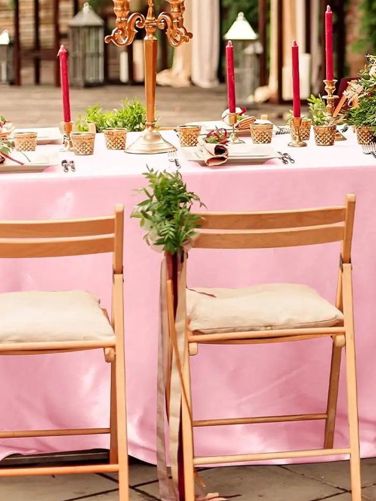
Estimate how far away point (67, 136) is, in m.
4.090
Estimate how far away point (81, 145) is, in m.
3.977
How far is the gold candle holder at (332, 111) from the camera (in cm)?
434.0
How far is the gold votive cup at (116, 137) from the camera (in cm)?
410.9
